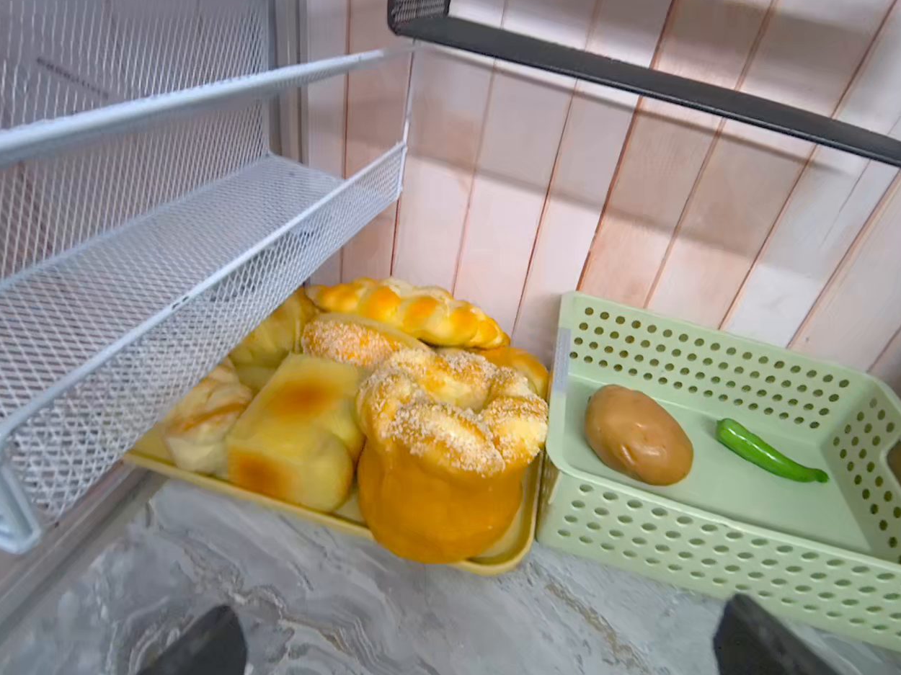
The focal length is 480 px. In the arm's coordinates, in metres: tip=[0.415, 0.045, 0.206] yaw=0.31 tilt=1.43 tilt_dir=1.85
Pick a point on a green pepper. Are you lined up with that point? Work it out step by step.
Green pepper: pixel (745, 444)
Going straight down, the gripper lands: below the image
Error right in the image ≈ 0.273 m
Error up in the image ≈ 0.252 m
Image right, in the arm's axes = (cos(yaw), sin(yaw)) = (cos(0.31), sin(0.31)) = (0.952, 0.305)
Image up, in the arm's axes = (-sin(yaw), cos(yaw)) = (-0.305, 0.952)
Move = error right × image right + error up × image up = 0.273 × (0.952, 0.305) + 0.252 × (-0.305, 0.952) = (0.183, 0.323) m
New position = tip + move = (0.415, 0.045) + (0.183, 0.323) = (0.598, 0.368) m
Distance to move = √(0.183² + 0.323²) = 0.371 m
Lined up (within 0.02 m)? 0.371 ≥ 0.02, so no
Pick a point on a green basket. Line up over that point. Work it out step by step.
Green basket: pixel (832, 552)
Going straight down, the gripper lands: below the image
Error right in the image ≈ 0.226 m
Error up in the image ≈ 0.111 m
Image right, in the arm's axes = (cos(yaw), sin(yaw)) = (cos(0.31), sin(0.31)) = (0.952, 0.305)
Image up, in the arm's axes = (-sin(yaw), cos(yaw)) = (-0.305, 0.952)
Move = error right × image right + error up × image up = 0.226 × (0.952, 0.305) + 0.111 × (-0.305, 0.952) = (0.181, 0.175) m
New position = tip + move = (0.415, 0.045) + (0.181, 0.175) = (0.596, 0.220) m
Distance to move = √(0.181² + 0.175²) = 0.252 m
Lined up to begin with (within 0.02 m)? 0.252 ≥ 0.02, so no
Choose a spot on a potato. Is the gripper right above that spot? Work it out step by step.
Potato: pixel (639, 441)
Going straight down, the gripper lands: below the image
Error right in the image ≈ 0.153 m
Error up in the image ≈ 0.213 m
Image right, in the arm's axes = (cos(yaw), sin(yaw)) = (cos(0.31), sin(0.31)) = (0.952, 0.305)
Image up, in the arm's axes = (-sin(yaw), cos(yaw)) = (-0.305, 0.952)
Move = error right × image right + error up × image up = 0.153 × (0.952, 0.305) + 0.213 × (-0.305, 0.952) = (0.081, 0.249) m
New position = tip + move = (0.415, 0.045) + (0.081, 0.249) = (0.496, 0.294) m
Distance to move = √(0.081² + 0.249²) = 0.262 m
Lined up (within 0.02 m)? 0.262 ≥ 0.02, so no
